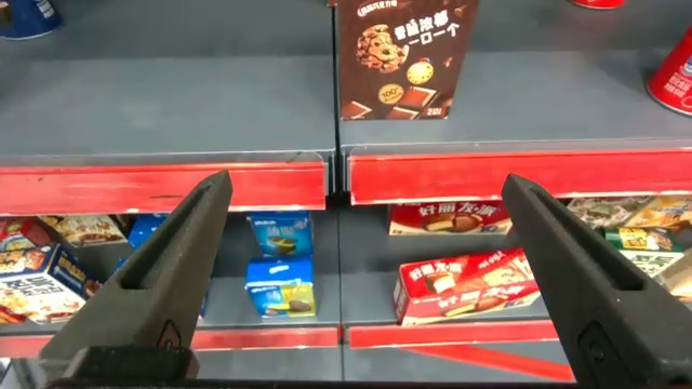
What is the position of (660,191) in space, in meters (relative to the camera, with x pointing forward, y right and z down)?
(0.288, 0.259, -0.001)

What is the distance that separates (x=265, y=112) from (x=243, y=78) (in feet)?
0.200

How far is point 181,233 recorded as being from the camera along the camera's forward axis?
93mm

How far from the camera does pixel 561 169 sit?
280mm

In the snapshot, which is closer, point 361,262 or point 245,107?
point 245,107

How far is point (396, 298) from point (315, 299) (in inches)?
5.61

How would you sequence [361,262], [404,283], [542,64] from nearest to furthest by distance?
1. [542,64]
2. [404,283]
3. [361,262]

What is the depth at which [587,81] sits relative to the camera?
13.03 inches

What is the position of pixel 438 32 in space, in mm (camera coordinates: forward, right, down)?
(233, 62, -106)

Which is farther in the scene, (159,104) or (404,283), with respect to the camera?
(404,283)

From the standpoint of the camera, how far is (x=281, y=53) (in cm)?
36.9

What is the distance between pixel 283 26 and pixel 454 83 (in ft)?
0.773

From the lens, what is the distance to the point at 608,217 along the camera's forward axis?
0.643 m

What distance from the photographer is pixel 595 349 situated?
79 millimetres

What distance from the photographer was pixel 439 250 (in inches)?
28.19

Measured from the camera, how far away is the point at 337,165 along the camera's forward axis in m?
0.283

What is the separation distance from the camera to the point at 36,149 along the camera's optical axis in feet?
0.923

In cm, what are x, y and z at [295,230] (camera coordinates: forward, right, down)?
(63.0, -8.8, 6.7)

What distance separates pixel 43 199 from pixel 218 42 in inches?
8.85

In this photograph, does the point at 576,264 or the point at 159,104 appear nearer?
the point at 576,264

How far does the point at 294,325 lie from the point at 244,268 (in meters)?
0.156

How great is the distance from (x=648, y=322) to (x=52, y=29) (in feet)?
1.862

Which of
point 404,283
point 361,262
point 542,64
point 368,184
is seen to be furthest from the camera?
point 361,262
